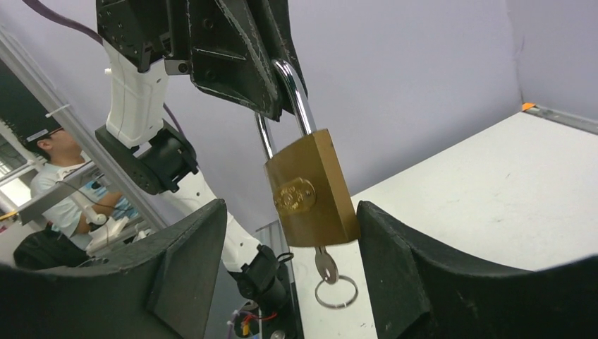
[INFO] the key separation from fingertips: 3 centimeters
[INFO] the lock at pixel <304, 172> separation from fingertips: 2 centimeters
